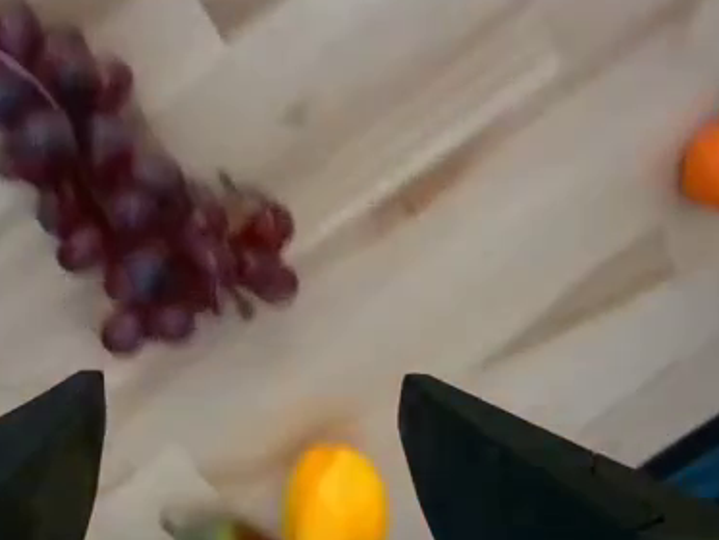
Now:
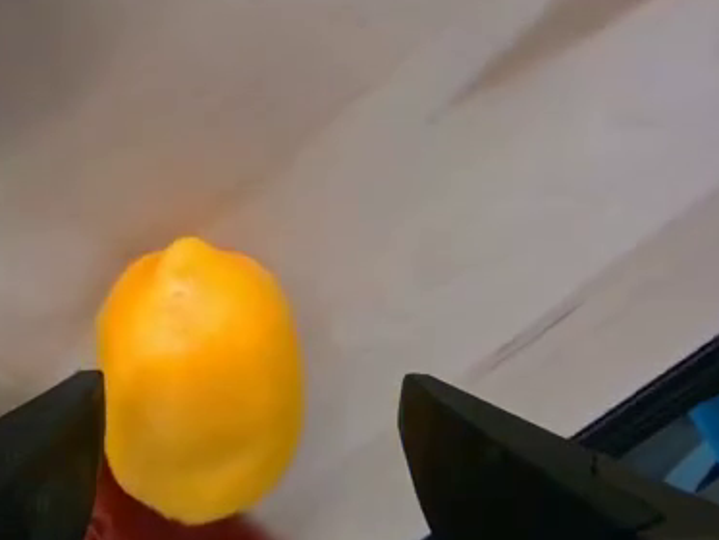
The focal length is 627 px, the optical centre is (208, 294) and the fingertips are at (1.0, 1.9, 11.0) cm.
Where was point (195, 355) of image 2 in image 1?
[343, 512]
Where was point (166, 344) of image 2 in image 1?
[330, 505]
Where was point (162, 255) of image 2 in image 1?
[336, 456]
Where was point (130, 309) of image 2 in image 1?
[311, 486]
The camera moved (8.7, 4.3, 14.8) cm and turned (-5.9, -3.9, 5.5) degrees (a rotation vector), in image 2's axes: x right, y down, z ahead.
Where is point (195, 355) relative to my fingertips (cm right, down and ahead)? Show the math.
Match in image 1: (343, 512)
Lens distortion: small
With the camera's turn undone = (343, 512) rotated by (5.9, 3.9, -5.5) degrees = (401, 430)
Shift in x = 401 − 195 = 206 px
Pixels from centre = 401 − 208 = 193 px
Depth = (focal length × move right − pixels from centre × move ahead) ÷ shift = (627 × 8.7 − 193 × 14.8) ÷ 206 = (5454.9 − 2856.4) ÷ 206 = 2598.5 ÷ 206 = 12.6 cm
Right of the camera = (x − centre x) × depth ÷ focal length = (195 − 208) × 12.6 ÷ 627 = -0.3 cm
Down from the camera = (y − centre y) × depth ÷ focal length = (355 − 294) × 12.6 ÷ 627 = 1.2 cm
Offset = (right, down, depth) − fingertips = (-0.3, 1.2, 12.6) − (1.0, 1.9, 11.0) = (-1.3, -0.7, 1.6) cm
Would the fingertips close on that exact spot? no
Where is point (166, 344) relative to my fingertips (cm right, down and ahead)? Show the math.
Match in image 1: (330, 505)
Lens distortion: small
With the camera's turn undone = (330, 505) rotated by (5.9, 3.9, -5.5) degrees = (387, 424)
Shift in x = 387 − 166 = 221 px
Pixels from centre = 387 − 208 = 179 px
Depth = (focal length × move right − pixels from centre × move ahead) ÷ shift = (627 × 8.7 − 179 × 14.8) ÷ 221 = (5454.9 − 2649.2) ÷ 221 = 2805.7 ÷ 221 = 12.7 cm
Right of the camera = (x − centre x) × depth ÷ focal length = (166 − 208) × 12.7 ÷ 627 = -0.9 cm
Down from the camera = (y − centre y) × depth ÷ focal length = (344 − 294) × 12.7 ÷ 627 = 1.0 cm
Offset = (right, down, depth) − fingertips = (-0.9, 1.0, 12.7) − (1.0, 1.9, 11.0) = (-1.9, -0.9, 1.7) cm
Would the fingertips close on that exact spot? no
